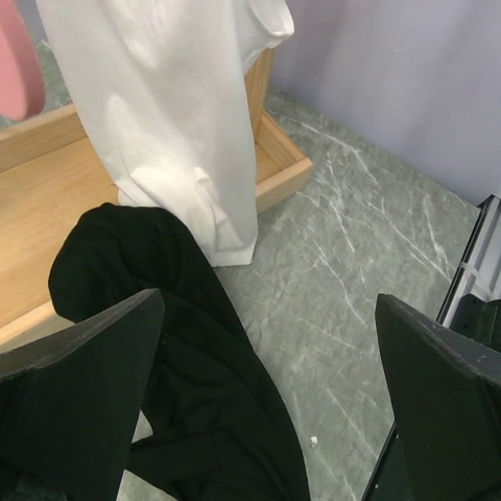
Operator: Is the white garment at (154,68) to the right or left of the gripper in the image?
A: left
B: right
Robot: A: left
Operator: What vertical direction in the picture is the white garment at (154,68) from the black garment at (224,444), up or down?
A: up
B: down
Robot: A: up
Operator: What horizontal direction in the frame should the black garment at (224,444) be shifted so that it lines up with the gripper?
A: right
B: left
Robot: A: right
